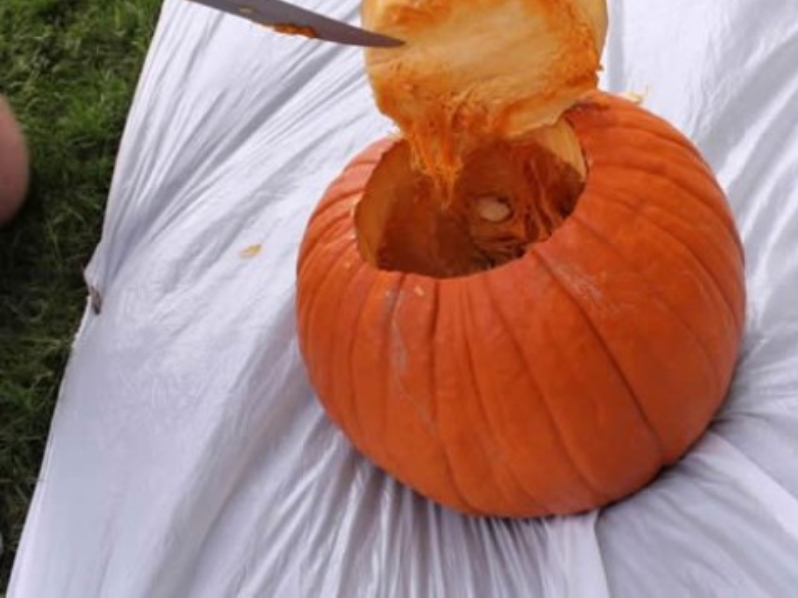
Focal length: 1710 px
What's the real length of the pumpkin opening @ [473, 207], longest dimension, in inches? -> around 5.9 inches
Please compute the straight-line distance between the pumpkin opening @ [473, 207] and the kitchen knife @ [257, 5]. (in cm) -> I'd say 18.9 centimeters.
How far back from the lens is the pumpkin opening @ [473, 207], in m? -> 1.096 meters.
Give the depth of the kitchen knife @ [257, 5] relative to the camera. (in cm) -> That's 103.2 centimeters.
